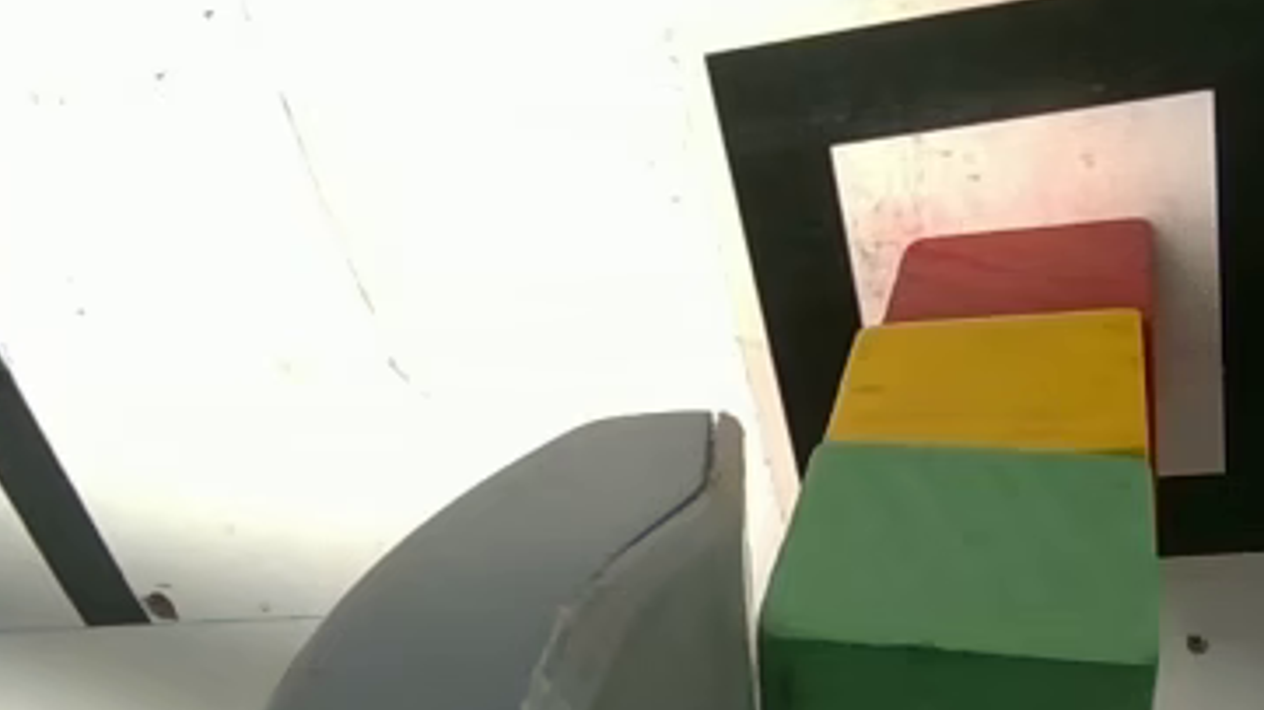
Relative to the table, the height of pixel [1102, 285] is 22 millimetres.
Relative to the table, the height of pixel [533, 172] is 0 millimetres.
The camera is 225 millimetres above the table.
